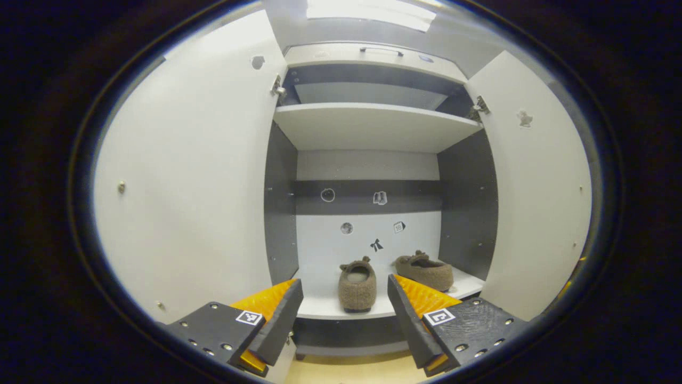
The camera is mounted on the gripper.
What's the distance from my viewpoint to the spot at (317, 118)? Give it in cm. 36.0 cm
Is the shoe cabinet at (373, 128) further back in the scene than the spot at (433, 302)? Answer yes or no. yes
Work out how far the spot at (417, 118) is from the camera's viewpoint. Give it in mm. 333 mm
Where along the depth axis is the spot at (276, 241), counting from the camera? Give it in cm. 37.1 cm
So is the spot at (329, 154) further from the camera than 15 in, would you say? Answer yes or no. yes
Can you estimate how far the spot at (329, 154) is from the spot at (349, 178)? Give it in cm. 11.5 cm
